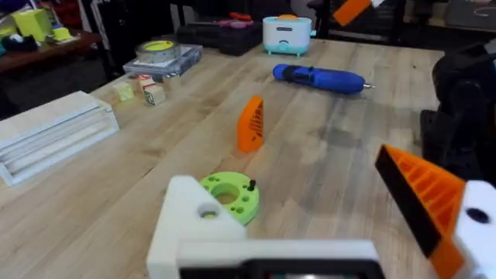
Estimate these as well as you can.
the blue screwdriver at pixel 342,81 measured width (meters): 0.043
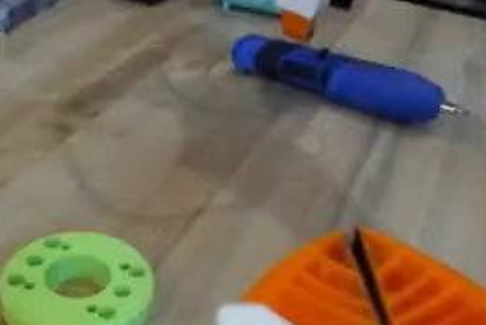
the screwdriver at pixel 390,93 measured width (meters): 0.044
